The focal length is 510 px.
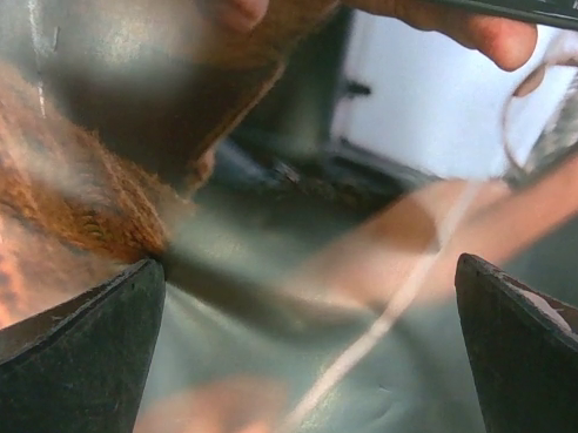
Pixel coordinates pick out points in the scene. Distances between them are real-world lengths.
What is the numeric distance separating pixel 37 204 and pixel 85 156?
2.0 centimetres

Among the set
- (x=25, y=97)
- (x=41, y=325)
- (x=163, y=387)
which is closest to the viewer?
(x=41, y=325)

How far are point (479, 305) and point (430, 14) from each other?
7.5 cm

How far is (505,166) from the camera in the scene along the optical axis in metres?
0.153

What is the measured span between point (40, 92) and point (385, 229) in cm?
10.1

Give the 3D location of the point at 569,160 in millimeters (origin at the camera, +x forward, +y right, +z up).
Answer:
(156, 89, 18)

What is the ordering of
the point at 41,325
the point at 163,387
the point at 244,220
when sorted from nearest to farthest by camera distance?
the point at 41,325, the point at 244,220, the point at 163,387

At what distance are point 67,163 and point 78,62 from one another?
2.6cm

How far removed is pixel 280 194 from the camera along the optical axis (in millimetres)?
144

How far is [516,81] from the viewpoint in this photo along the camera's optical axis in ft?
0.462

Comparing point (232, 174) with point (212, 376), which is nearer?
point (232, 174)

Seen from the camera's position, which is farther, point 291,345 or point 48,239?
point 291,345

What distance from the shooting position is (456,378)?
19.1cm

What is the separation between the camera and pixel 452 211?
157 millimetres

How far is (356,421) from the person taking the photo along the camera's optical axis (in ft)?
0.634

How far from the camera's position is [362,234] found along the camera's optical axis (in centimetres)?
15.5

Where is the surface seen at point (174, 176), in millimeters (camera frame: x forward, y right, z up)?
(137, -30, 11)

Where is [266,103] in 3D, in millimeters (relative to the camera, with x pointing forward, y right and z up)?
(132, -6, 29)

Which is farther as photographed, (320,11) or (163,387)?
(163,387)

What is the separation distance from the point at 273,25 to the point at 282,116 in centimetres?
2.3

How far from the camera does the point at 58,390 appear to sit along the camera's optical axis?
0.090 meters

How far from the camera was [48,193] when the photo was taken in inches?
5.28

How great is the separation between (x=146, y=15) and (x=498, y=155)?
10.6 centimetres
